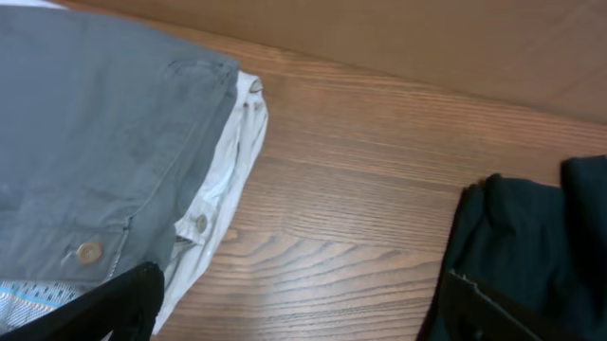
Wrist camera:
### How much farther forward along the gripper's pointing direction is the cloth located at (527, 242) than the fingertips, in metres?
0.243 m.

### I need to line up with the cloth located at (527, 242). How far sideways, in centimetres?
Roughly 28.8 cm to the right for the cloth located at (527, 242).

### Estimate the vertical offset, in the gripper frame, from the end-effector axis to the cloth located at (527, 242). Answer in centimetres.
In the gripper's own frame, the vertical correction needed to align with the cloth located at (527, 242) is 18.4 cm down.

